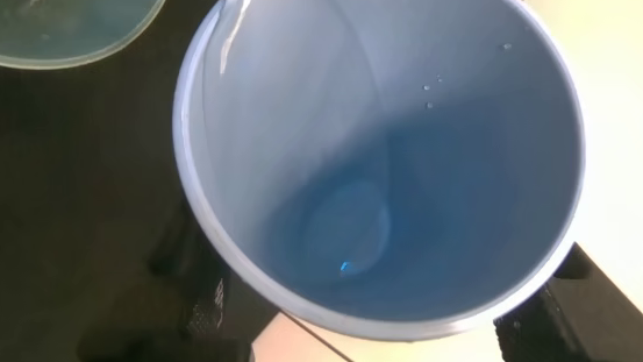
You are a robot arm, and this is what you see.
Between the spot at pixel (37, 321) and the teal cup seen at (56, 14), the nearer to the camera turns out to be the teal cup seen at (56, 14).
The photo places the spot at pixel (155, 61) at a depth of nine inches.
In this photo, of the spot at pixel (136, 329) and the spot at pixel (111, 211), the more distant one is the spot at pixel (111, 211).
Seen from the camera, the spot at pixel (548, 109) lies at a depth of three inches.
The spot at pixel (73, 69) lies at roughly seven inches from the camera.
